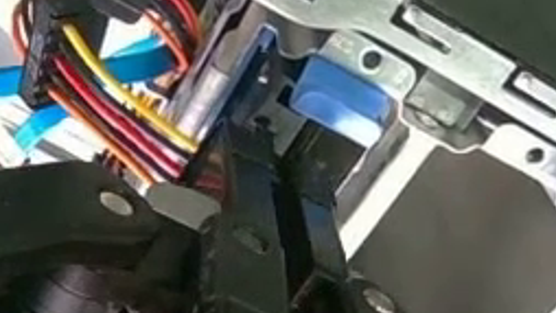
Find the true width of the blue carrier seen at (x=327, y=110). Round it.
1 centimetre
How much distance separates the camera from the blue carrier seen at (x=327, y=110)?
A. 28 centimetres B. 15 centimetres
B
how long is the thing, the blue carrier seen at (x=327, y=110)
Round it.
2 centimetres
